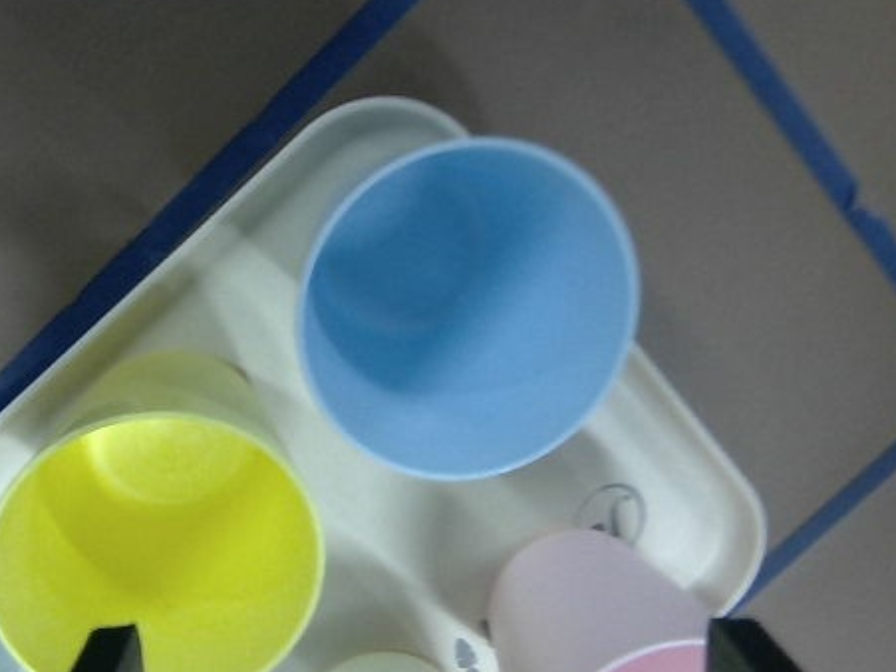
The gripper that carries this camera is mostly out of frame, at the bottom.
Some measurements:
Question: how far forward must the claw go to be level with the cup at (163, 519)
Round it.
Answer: 10 cm.

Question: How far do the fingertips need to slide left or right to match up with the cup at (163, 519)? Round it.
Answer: 6 cm to the left.

